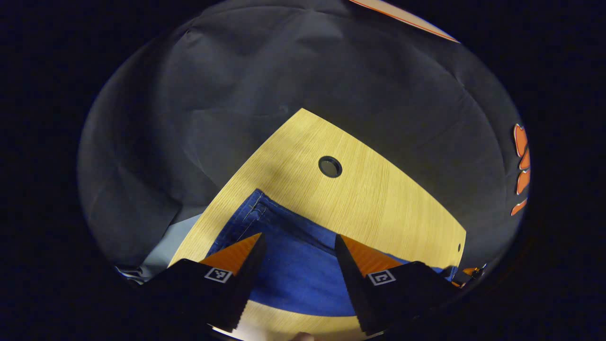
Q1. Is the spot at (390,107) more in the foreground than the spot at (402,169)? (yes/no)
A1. yes

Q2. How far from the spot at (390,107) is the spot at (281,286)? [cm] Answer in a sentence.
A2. The actual distance between the spot at (281,286) and the spot at (390,107) is close to 44.2 centimeters.

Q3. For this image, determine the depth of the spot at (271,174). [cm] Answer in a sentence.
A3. The camera's distance to the spot at (271,174) comes out to 28.4 centimeters.

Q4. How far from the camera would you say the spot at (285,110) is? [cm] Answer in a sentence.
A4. The camera is separated from the spot at (285,110) by 42.5 centimeters.

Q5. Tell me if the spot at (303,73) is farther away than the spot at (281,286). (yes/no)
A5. yes

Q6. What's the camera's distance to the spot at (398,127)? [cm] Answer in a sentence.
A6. The distance from the camera to the spot at (398,127) is 29.2 centimeters.

